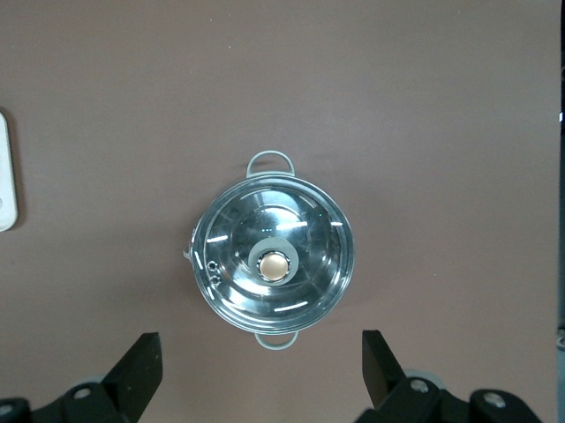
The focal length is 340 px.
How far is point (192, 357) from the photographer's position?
65.0 cm

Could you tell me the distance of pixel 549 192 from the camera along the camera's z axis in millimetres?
644

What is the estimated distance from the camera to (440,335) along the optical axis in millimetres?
667

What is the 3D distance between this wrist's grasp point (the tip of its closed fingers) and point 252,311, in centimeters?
38.1

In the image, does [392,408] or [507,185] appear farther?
[507,185]

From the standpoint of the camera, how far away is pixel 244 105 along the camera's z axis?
0.602 m

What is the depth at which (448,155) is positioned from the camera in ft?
2.060

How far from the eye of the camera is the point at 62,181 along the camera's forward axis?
0.603m

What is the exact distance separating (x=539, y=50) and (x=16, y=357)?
3.668 feet

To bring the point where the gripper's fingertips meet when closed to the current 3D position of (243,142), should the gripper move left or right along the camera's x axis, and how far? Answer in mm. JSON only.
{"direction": "left", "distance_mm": 63}

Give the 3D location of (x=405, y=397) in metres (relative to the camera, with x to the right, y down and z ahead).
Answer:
(0.035, 0.054, 0.099)

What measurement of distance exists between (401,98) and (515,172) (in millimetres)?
260

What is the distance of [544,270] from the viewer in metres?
0.661

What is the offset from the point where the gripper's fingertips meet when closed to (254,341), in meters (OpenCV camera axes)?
(-0.047, 0.187, 0.488)

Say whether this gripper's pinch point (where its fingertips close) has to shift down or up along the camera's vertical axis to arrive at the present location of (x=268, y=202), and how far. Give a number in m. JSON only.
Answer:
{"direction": "up", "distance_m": 0.079}

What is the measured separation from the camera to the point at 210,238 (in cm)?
54.1

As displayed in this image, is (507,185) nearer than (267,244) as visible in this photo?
No

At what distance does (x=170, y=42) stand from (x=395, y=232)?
0.524m

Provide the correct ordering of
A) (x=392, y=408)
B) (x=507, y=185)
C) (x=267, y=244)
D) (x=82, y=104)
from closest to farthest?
(x=392, y=408), (x=267, y=244), (x=82, y=104), (x=507, y=185)

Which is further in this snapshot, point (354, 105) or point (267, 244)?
point (354, 105)

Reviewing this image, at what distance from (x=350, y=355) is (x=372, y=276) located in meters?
0.164

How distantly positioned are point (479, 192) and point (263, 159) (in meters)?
0.410

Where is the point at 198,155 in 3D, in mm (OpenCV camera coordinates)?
(-154, -102, 608)

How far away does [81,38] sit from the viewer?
578 millimetres

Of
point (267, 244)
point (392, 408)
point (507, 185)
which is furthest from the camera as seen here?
point (507, 185)

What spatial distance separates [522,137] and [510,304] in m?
0.323

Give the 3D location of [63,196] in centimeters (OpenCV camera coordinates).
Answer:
(-39.6, -3.0, 60.5)
